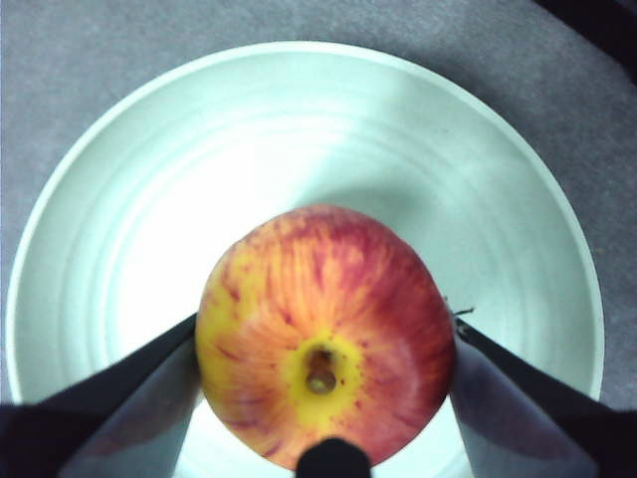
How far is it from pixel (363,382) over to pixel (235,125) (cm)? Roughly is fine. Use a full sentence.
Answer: The Euclidean distance from pixel (363,382) to pixel (235,125) measures 10 cm.
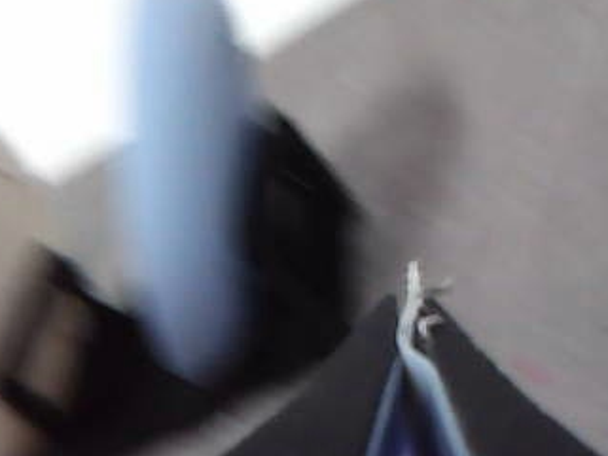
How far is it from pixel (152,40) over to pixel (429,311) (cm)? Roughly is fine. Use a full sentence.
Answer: The Euclidean distance from pixel (152,40) to pixel (429,311) measures 23 cm.
